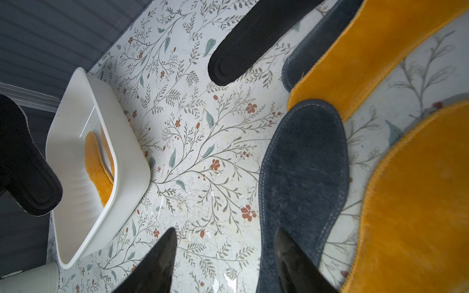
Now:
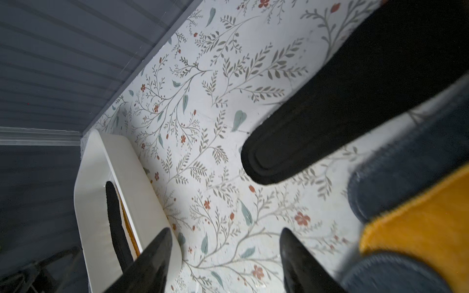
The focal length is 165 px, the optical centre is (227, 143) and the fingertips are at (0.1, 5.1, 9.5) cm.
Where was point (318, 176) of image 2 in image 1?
[264, 71]
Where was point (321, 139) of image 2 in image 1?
[266, 40]
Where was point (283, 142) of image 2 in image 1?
[240, 50]
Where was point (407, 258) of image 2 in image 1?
[314, 100]
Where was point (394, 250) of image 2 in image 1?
[306, 99]
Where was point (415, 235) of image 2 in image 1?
[318, 83]
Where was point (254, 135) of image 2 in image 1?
[218, 51]
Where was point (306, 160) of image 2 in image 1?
[254, 58]
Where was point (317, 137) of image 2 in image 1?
[263, 40]
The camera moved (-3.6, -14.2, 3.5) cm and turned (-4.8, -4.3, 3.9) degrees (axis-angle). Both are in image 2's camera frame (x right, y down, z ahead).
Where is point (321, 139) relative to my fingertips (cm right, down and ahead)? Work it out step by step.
Same point in image 1: (266, 40)
Lens distortion: small
With the camera's turn undone = (266, 40) rotated by (4.8, 4.3, -3.9) degrees = (274, 14)
Disparity in y = 14 - 139 = -125 px
Pixels from centre = 14 - 143 = -129 px
Depth = (focal length · move down - pixels from centre · move ahead) / disparity = (165 · (-14.2) - (-129) · 3.5) / (-125) = (-2343 - (-451.5)) / (-125) = -1891.5 / (-125) = 15.1 cm
Right of the camera = (x - centre x) · depth / focal length = (321 - 227) · 15.1 / 165 = 8.6 cm
Down from the camera = (y - centre y) · depth / focal length = (139 - 143) · 15.1 / 165 = -0.4 cm
From the fingertips = (right, down, depth) - fingertips = (8.6, -0.4, 15.1) - (0.1, 5.1, 9.5) = (8.5, -5.5, 5.6) cm
Would the fingertips close on that exact spot? no
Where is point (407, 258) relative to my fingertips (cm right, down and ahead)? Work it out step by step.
Same point in image 1: (314, 100)
Lens distortion: small
With the camera's turn undone = (314, 100) rotated by (4.8, 4.3, -3.9) degrees = (329, 76)
Disparity in y = 76 - 258 = -182 px
Pixels from centre = 76 - 143 = -67 px
Depth = (focal length · move down - pixels from centre · move ahead) / disparity = (165 · (-14.2) - (-67) · 3.5) / (-182) = (-2343 - (-234.5)) / (-182) = -2108.5 / (-182) = 11.6 cm
Right of the camera ≈ 12.7 cm
Down from the camera ≈ 7.5 cm
From the fingertips = (right, down, depth) - fingertips = (12.7, 7.5, 11.6) - (0.1, 5.1, 9.5) = (12.6, 2.4, 2.1) cm
Would the fingertips close on that exact spot? no
